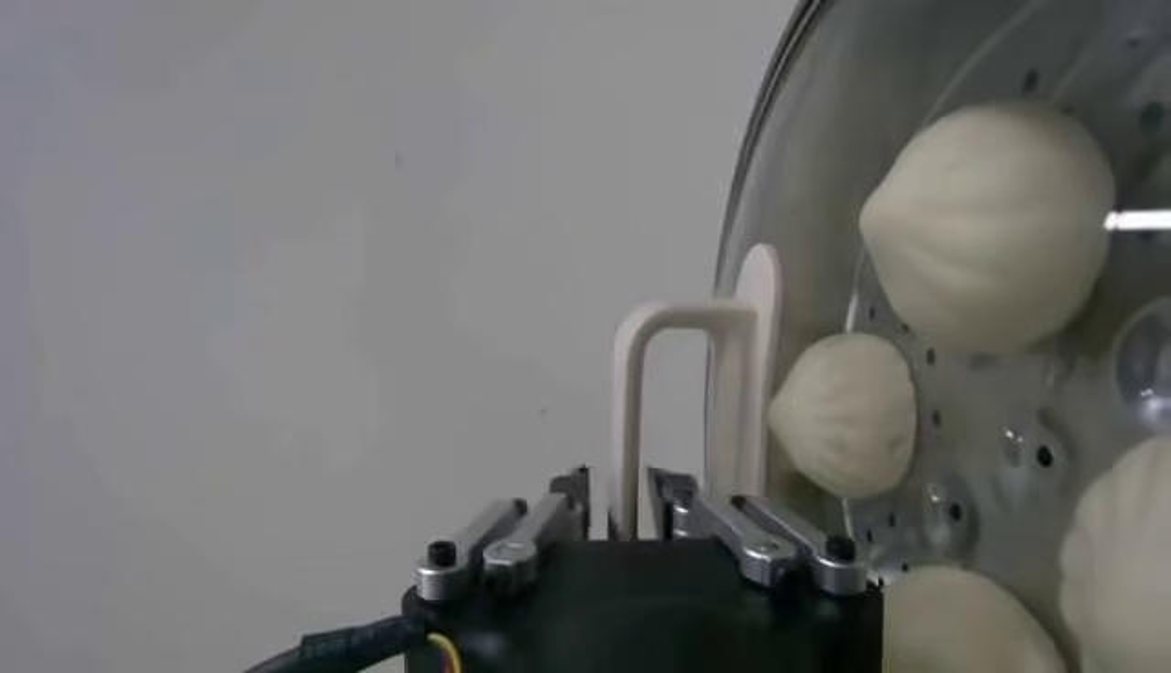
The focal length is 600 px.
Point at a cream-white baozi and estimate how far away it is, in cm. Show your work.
Position in the image: (988, 176)
Edges: (899, 157), (1089, 294)
Size in pixels = √((1089 − 899)² + (294 − 157)²) = 234 px
Actual size ≈ 6.7 cm
Distance = focal length × actual size ÷ size in pixels = 600 × 6.7 ÷ 234 = 17.2 cm
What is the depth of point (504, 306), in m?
0.558
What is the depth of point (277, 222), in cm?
54.1
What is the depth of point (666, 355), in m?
0.568
